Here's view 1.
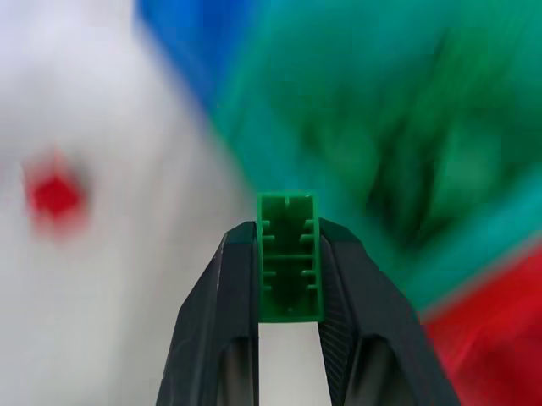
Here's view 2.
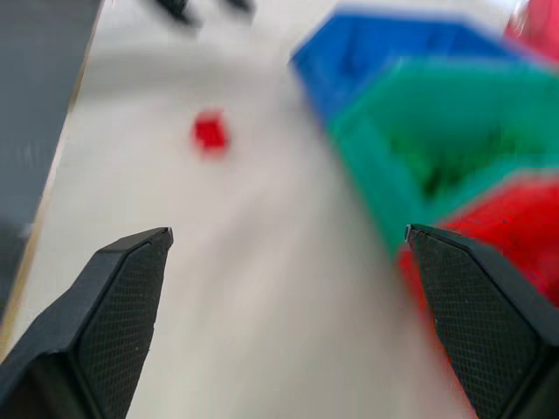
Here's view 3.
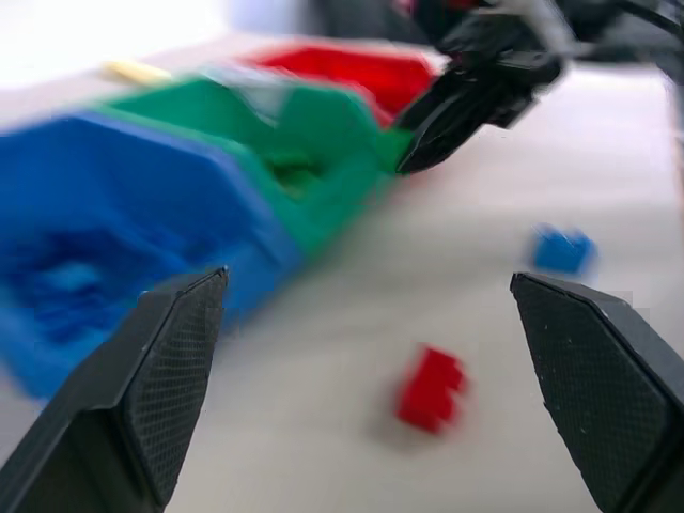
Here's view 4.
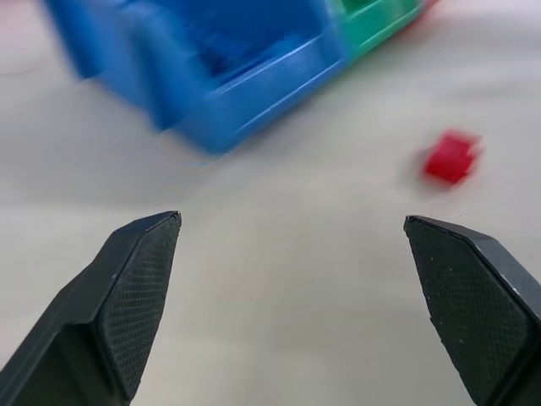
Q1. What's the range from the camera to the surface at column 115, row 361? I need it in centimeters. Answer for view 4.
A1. approx. 6.0cm

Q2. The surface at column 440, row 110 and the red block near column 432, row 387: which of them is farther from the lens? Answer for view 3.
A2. the surface at column 440, row 110

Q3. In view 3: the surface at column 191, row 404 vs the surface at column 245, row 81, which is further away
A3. the surface at column 245, row 81

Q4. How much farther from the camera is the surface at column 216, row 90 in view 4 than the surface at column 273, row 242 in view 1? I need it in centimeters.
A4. 7.8cm

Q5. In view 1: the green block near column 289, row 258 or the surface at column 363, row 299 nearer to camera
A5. the surface at column 363, row 299

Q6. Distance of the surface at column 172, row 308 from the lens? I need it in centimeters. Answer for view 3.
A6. approx. 7.2cm

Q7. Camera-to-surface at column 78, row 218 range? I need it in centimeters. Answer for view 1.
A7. approx. 19.6cm

